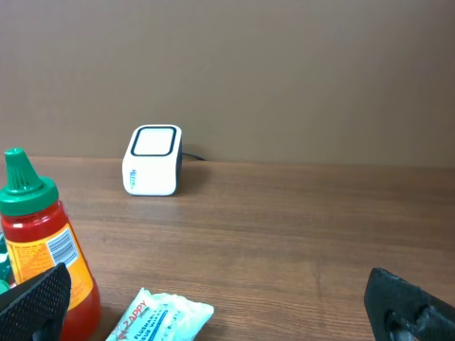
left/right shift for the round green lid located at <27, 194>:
5.4 inches left
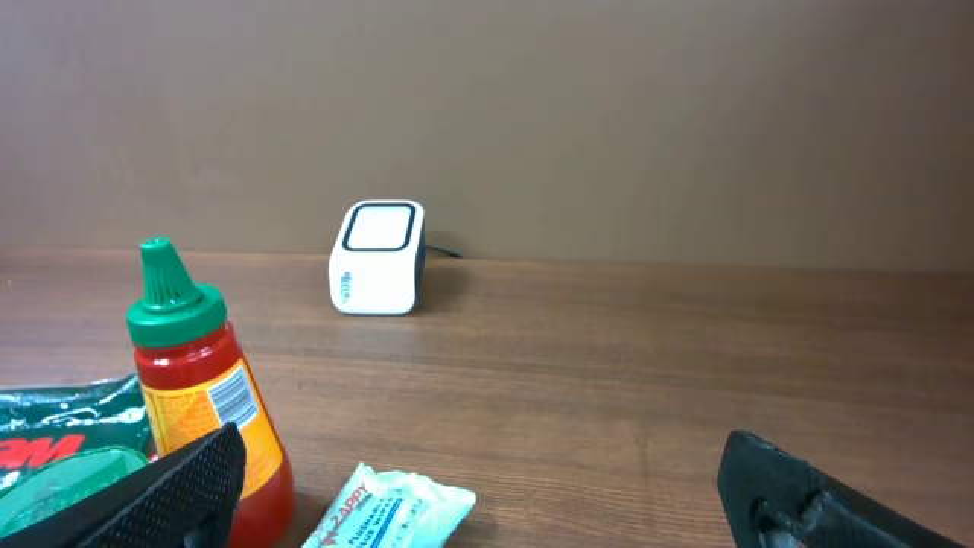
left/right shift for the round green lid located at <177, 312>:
5.4 inches left
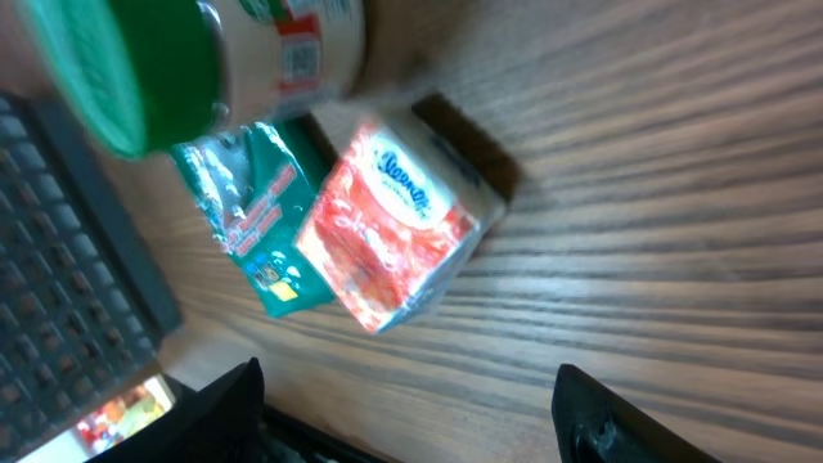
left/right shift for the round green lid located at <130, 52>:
2.6 inches left
